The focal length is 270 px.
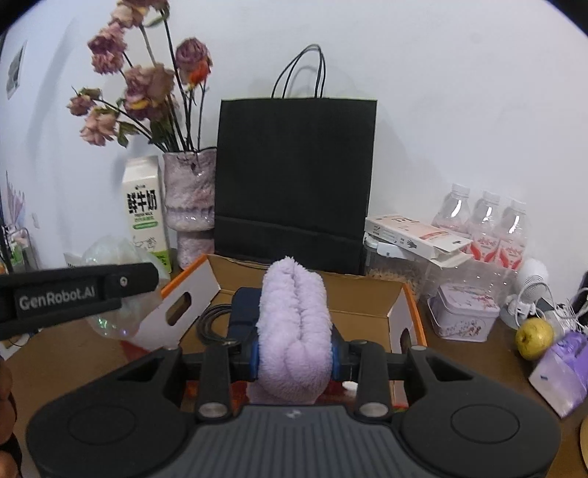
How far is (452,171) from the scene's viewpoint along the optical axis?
401 mm

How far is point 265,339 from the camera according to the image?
10.7 cm

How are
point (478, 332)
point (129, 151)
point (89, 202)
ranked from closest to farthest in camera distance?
point (478, 332) → point (129, 151) → point (89, 202)

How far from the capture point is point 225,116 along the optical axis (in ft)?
1.25

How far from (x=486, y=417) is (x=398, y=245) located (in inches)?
13.74

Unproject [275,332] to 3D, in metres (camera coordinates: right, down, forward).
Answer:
(-0.008, 0.027, 0.108)

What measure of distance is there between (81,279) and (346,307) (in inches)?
15.38

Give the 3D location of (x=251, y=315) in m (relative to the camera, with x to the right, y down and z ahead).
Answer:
(-0.055, 0.063, 0.337)

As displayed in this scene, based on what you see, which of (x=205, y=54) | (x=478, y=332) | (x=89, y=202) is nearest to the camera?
(x=205, y=54)

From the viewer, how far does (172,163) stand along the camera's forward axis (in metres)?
0.42

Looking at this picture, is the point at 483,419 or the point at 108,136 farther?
the point at 108,136

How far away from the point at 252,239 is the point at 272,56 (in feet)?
1.17

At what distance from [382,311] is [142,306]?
0.36 meters

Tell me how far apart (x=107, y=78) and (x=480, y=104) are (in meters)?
0.93

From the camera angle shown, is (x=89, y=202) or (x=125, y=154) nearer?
(x=125, y=154)

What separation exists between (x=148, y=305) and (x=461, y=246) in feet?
1.21

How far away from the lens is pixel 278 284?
13.9 centimetres

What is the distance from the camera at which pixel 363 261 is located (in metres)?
0.41

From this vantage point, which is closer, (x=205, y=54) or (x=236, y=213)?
(x=205, y=54)

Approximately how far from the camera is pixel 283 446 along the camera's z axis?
0.148 ft

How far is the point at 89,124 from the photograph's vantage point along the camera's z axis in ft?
1.03

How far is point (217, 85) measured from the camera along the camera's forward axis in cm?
45.9

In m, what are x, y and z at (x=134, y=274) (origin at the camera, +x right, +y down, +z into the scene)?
(-0.090, 0.005, 0.134)
